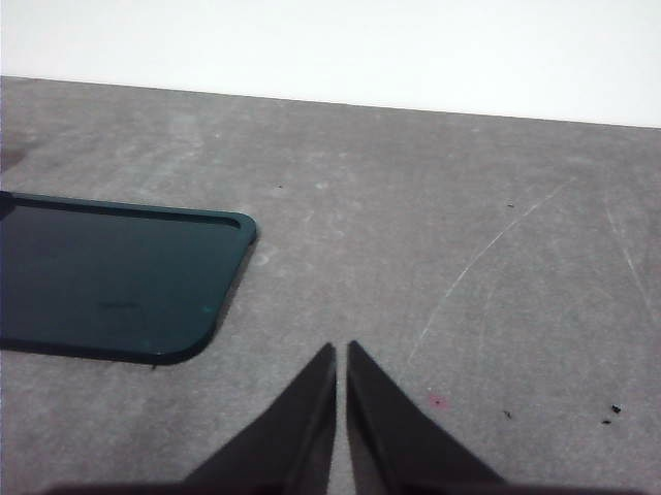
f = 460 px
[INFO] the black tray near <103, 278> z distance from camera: 318 millimeters
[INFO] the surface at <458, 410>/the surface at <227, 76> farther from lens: the surface at <227, 76>
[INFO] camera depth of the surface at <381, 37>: 627 millimeters
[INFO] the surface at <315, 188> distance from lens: 457 millimeters
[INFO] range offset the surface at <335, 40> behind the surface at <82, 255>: 293 millimeters
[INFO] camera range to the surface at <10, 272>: 318 millimeters
